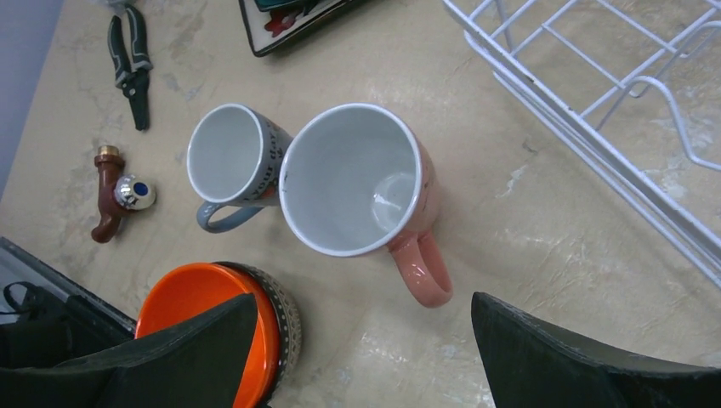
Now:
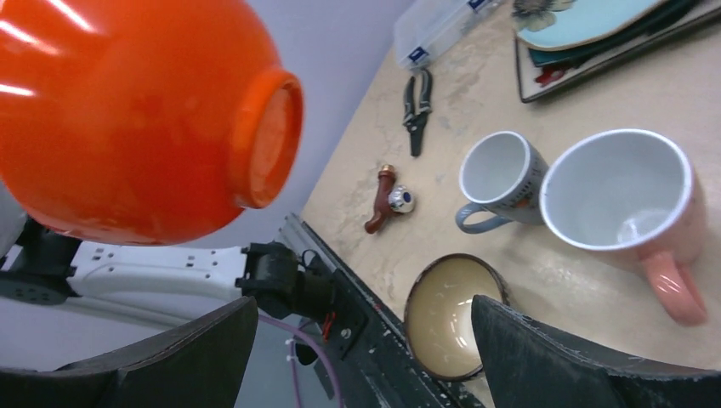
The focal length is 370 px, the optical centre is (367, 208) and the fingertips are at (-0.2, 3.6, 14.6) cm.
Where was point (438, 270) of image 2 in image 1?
[174, 287]
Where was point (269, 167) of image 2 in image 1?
out of view
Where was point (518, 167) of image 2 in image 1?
[253, 149]
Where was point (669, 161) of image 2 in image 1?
[398, 133]
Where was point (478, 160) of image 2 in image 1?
[205, 145]
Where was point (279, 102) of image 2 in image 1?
out of view
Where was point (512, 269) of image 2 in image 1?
[279, 256]
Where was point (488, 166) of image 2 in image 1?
[220, 151]
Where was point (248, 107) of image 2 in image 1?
out of view
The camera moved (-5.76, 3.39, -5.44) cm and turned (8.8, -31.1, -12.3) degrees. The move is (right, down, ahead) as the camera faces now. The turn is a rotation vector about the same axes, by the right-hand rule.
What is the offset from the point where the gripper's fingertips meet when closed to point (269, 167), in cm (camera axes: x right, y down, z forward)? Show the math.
In image 1: out of view, so can't triangulate
Estimated depth ≈ 13.4 cm
Right of the camera = (x - centre x) × depth / focal length = (269 - 367) × 13.4 / 370 = -3.5 cm
Down from the camera = (y - centre y) × depth / focal length = (167 - 208) × 13.4 / 370 = -1.5 cm
Offset = (right, down, depth) - fingertips = (-3.5, -1.5, 13.4) - (-0.2, 3.6, 14.6) = (-3.3, -5.1, -1.2) cm
Between the fingers? no
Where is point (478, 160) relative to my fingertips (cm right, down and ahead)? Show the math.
In image 1: (205, 145)
Lens distortion: small
Without the rotation = (205, 145) rotated by (-8.8, 31.1, 12.3) degrees = (425, 196)
Shift in x = 425 - 478 = -53 px
Pixels from centre = 425 - 367 = 58 px
Depth = (focal length × move right - pixels from centre × move ahead) / shift = (370 × (-5.76) - 58 × (-5.44)) / (-53) = (-2131.2 - (-315.52)) / (-53) = -1815.68 / (-53) = 34.3 cm
Right of the camera = (x - centre x) × depth / focal length = (478 - 367) × 34.3 / 370 = 10.3 cm
Down from the camera = (y - centre y) × depth / focal length = (160 - 208) × 34.3 / 370 = -4.4 cm
Offset = (right, down, depth) - fingertips = (10.3, -4.4, 34.3) - (-0.2, 3.6, 14.6) = (10.5, -8.0, 19.7) cm
Between the fingers? no
